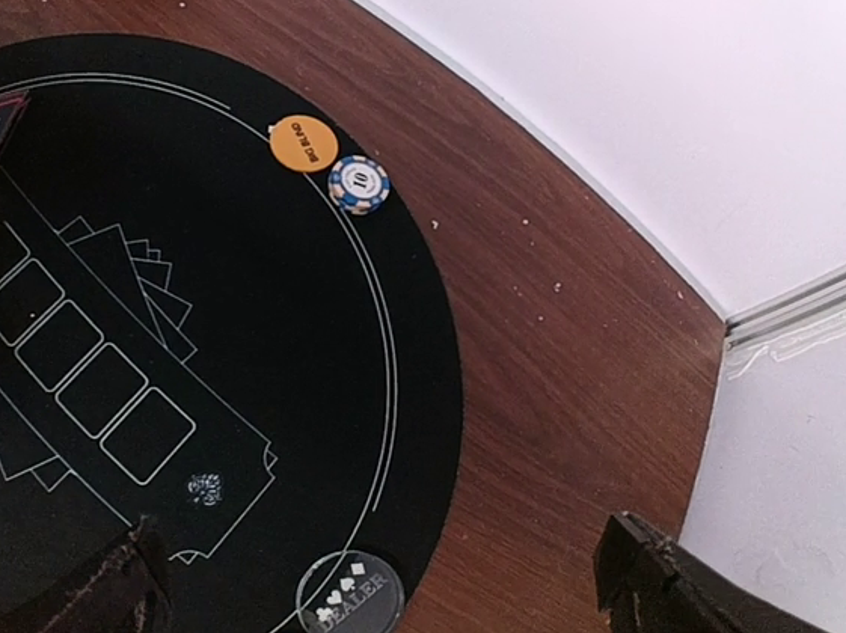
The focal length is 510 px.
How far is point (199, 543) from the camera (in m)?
0.233
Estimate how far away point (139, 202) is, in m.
0.290
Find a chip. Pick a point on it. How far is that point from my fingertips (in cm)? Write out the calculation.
Where the fingertips would meet: at (388, 556), depth ≈ 9.2 cm
Chip: at (361, 187), depth ≈ 33.3 cm
Ahead = object depth - fingertip depth = 33.3 - 9.2 = 24.1 cm
Right of the fingertips ≈ -1.4 cm
Down from the fingertips ≈ -11.7 cm
Total distance = √(ahead² + right² + down²) = √(24.1² + (-1.4)² + (-11.7)²) = 26.8 cm
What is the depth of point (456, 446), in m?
0.307
